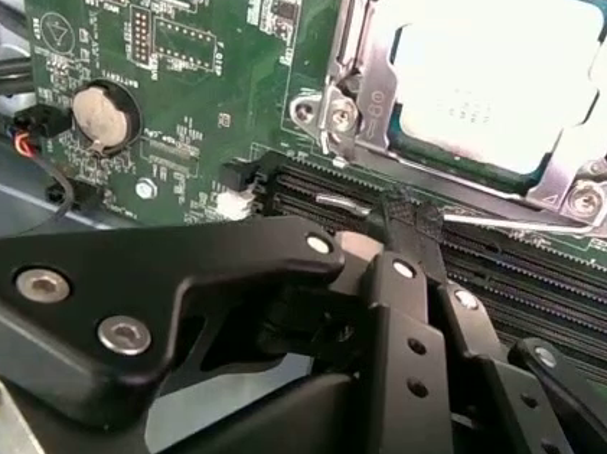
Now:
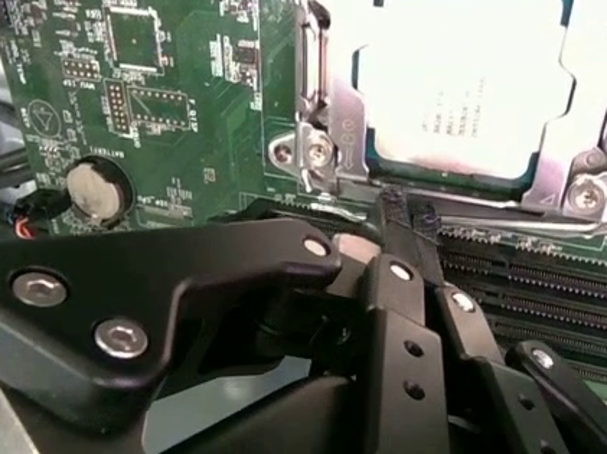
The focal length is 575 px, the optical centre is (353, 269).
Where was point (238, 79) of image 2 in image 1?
[272, 32]
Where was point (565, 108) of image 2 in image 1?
[584, 118]
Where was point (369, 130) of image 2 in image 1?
[397, 105]
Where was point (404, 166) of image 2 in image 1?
[421, 144]
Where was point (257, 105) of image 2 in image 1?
[286, 61]
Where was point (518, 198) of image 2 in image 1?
[523, 192]
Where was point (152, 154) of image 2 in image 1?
[168, 90]
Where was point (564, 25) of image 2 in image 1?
[600, 40]
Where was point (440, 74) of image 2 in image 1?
[476, 64]
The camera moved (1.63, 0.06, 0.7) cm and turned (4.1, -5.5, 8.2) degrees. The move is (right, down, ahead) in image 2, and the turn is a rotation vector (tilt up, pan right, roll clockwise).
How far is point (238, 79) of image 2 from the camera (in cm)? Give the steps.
In image 1: (272, 32)
Lens distortion: small
Without the rotation = (272, 32) rotated by (-4.1, 5.5, -8.2) degrees = (300, 91)
Shift in x = 300 - 238 = 62 px
Pixels from centre = 300 - 353 = -53 px
Depth = (focal length · move right - pixels from centre · move ahead) / shift = (575 · 1.63 - (-53) · 0.7) / 62 = (937.25 - (-37.1)) / 62 = 974.35 / 62 = 15.7 cm
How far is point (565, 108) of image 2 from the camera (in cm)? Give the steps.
In image 1: (584, 118)
Lens distortion: small
Without the rotation = (584, 118) rotated by (-4.1, 5.5, -8.2) degrees = (624, 120)
Shift in x = 624 - 565 = 59 px
Pixels from centre = 624 - 353 = 271 px
Depth = (focal length · move right - pixels from centre · move ahead) / shift = (575 · 1.63 - 271 · 0.7) / 59 = (937.25 - 189.7) / 59 = 747.55 / 59 = 12.7 cm
